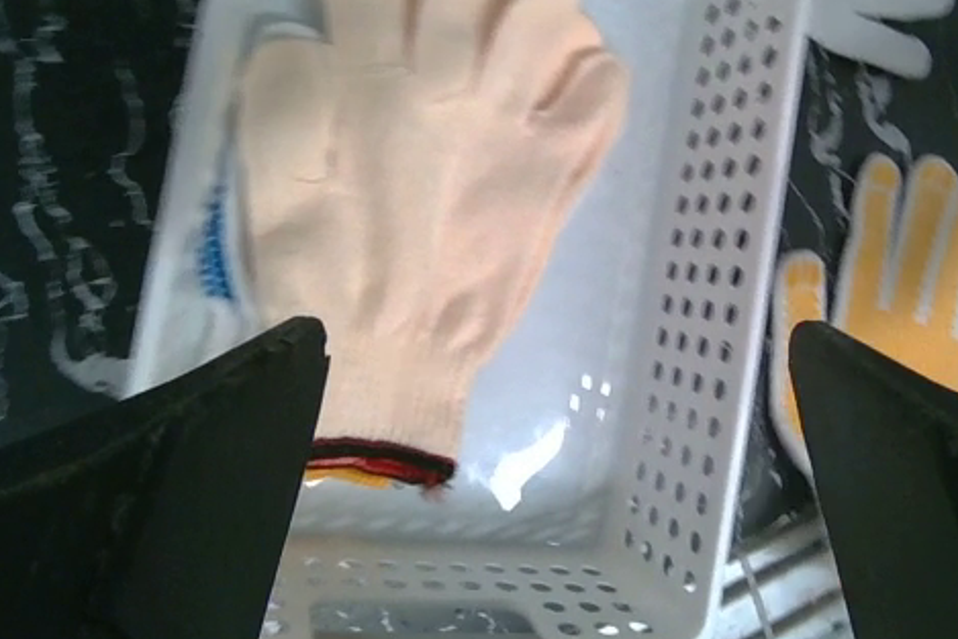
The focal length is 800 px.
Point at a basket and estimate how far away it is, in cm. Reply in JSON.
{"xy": [568, 560], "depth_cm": 34.8}
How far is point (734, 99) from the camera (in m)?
0.338
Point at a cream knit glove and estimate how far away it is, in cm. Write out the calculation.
Position in the image: (423, 141)
Edges: (237, 122), (540, 269)
Size in pixels = sqrt((540 - 237)^2 + (269 - 122)^2) = 337 px
Real size ≈ 12.5 cm
Distance from the camera = focal length * real size / size in pixels = 800 * 12.5 / 337 = 29.7 cm
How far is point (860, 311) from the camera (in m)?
0.416
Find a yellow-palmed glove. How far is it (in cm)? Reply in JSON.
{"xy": [909, 295], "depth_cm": 42.9}
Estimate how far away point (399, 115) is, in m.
0.304
